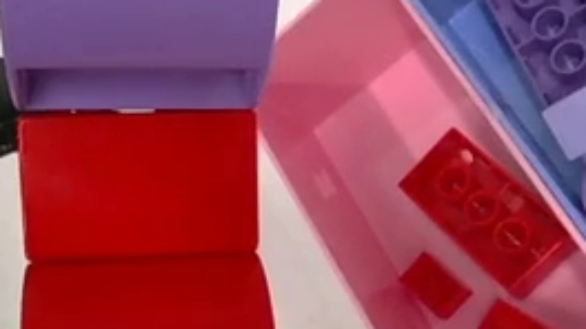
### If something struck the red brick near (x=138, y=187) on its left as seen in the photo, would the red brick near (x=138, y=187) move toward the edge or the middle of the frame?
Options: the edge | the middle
the middle

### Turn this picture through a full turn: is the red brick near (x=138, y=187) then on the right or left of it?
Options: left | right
left

